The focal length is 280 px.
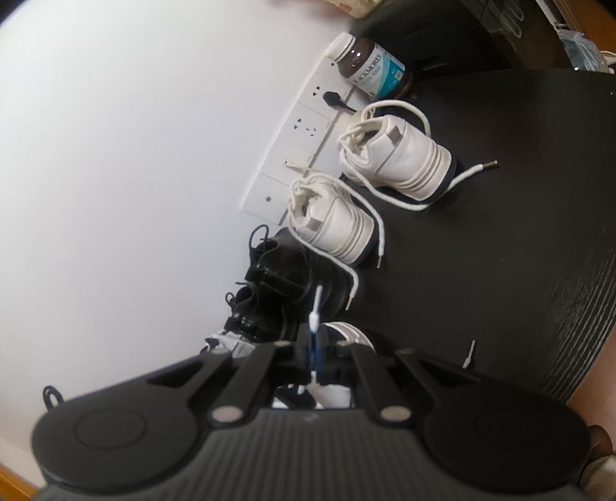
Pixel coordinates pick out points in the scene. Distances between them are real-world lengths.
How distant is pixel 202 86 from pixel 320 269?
42.8 cm

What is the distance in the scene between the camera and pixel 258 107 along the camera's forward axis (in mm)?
507

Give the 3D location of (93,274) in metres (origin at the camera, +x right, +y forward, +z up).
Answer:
(-0.505, 0.528, -0.030)

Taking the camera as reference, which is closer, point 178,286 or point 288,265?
point 288,265

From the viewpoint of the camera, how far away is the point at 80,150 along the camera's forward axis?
424mm

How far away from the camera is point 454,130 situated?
0.319 meters

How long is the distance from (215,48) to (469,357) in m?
0.652

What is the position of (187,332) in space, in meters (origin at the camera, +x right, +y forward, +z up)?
(-0.298, 0.637, -0.171)

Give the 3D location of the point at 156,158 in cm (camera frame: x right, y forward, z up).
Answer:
(-30.9, 49.0, 20.9)

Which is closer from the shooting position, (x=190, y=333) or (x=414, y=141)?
(x=414, y=141)

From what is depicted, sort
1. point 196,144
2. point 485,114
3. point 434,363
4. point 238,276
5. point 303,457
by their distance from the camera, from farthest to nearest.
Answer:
1. point 238,276
2. point 196,144
3. point 485,114
4. point 434,363
5. point 303,457

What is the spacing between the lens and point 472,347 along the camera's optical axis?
0.219m

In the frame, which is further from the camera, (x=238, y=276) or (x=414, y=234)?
(x=238, y=276)

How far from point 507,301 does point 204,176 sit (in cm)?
54.6

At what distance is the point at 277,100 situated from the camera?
1.674 ft

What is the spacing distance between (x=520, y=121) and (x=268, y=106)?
1.495ft

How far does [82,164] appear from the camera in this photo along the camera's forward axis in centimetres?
43.7

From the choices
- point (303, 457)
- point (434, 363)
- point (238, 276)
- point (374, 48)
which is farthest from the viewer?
point (238, 276)

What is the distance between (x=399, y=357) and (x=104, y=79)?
679 millimetres

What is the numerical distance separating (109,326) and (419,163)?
744mm

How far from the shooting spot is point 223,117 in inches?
19.61

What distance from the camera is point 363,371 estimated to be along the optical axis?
0.244 feet

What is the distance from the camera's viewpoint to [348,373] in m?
0.088
